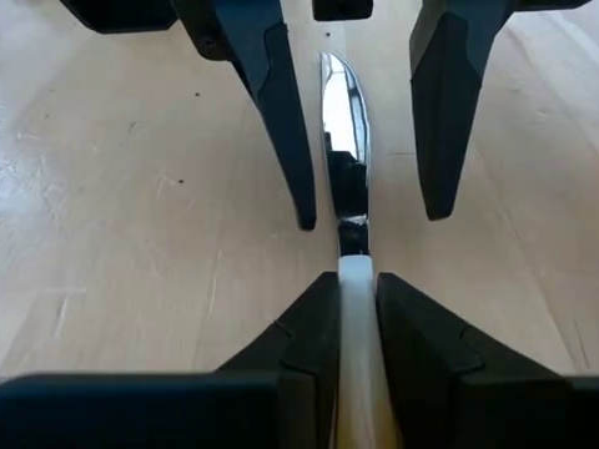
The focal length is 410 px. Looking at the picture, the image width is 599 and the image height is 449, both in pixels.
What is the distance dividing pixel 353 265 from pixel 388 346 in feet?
0.073

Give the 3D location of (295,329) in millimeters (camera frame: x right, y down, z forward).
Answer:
(-1, 19, 72)

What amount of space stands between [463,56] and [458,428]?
88 millimetres

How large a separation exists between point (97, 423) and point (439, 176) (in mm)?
100

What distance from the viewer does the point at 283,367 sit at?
60 mm

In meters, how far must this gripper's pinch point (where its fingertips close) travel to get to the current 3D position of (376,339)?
0.020

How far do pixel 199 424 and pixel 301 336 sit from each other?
0.120 ft

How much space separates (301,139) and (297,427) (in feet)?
0.289

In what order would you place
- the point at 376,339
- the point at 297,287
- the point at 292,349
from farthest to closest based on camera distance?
the point at 297,287 > the point at 376,339 > the point at 292,349

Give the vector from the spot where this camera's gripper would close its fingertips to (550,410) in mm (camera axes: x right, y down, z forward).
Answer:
(6, 0, -72)

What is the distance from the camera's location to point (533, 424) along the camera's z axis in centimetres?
3.9

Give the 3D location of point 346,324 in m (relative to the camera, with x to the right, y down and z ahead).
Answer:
(0.011, 0.022, 0.090)

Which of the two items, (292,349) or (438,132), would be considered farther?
(438,132)

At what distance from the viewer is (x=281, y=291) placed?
0.137 metres

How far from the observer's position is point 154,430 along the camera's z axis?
35 mm

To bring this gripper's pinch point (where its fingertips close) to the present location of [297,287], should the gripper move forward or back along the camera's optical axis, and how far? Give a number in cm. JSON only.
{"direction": "forward", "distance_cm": 2.8}

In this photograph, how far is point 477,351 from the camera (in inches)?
2.49

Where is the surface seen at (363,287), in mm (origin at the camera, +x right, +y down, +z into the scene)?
(16, 15, 97)

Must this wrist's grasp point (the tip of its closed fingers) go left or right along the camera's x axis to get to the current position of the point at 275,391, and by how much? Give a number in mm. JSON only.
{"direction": "left", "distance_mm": 19}

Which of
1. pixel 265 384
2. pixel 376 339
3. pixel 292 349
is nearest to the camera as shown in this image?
pixel 265 384

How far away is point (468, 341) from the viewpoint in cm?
6.6

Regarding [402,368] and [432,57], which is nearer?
[402,368]

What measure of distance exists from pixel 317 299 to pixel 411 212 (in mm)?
84

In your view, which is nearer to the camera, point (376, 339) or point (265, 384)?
point (265, 384)

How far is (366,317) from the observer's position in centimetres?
9.3

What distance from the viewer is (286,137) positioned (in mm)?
115

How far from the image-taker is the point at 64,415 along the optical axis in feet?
0.114
